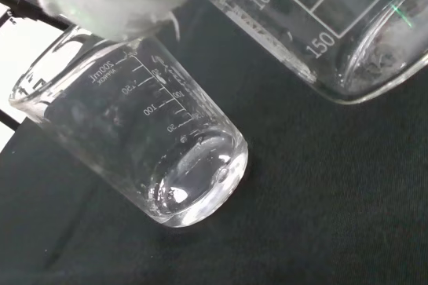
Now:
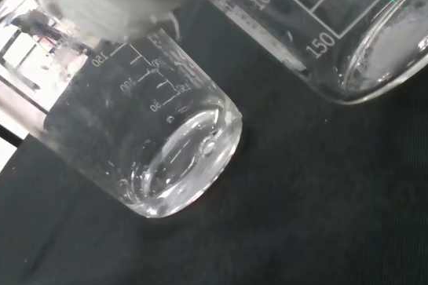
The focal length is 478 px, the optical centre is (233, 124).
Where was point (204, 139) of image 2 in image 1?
[219, 168]
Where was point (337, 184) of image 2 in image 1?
[330, 220]
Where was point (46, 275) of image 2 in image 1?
[68, 266]
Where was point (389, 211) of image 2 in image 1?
[370, 249]
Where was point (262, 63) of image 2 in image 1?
[265, 95]
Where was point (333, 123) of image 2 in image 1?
[327, 166]
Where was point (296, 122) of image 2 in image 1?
[296, 159]
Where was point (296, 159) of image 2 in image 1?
[296, 193]
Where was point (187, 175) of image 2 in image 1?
[202, 198]
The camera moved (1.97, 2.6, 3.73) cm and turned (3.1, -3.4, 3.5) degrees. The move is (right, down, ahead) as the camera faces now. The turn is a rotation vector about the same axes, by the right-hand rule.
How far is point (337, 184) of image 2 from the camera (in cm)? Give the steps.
Same point in image 1: (330, 220)
Lens distortion: small
With the camera's turn undone = (330, 220) rotated by (-3.1, 3.4, -3.5) degrees = (368, 242)
Parallax in y = 242 − 184 = 58 px
Pixels from centre = 242 − 124 = 118 px
Depth = (focal length × move down − pixels from centre × move ahead) / parallax = (478 × 2.6 − 118 × 3.73) / 58 = (1242.8 − 440.14) / 58 = 802.66 / 58 = 13.8 cm
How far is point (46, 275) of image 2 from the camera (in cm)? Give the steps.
Same point in image 1: (68, 266)
Lens distortion: small
With the camera's turn undone = (68, 266) rotated by (-3.1, 3.4, -3.5) degrees = (106, 301)
Parallax in x = 106 − 46 = 60 px
Pixels from centre = 106 − 233 = -127 px
Depth = (focal length × move right − pixels from centre × move ahead) / parallax = (478 × 1.97 − (-127) × 3.73) / 60 = (941.66 − (-473.71)) / 60 = 1415.37 / 60 = 23.6 cm
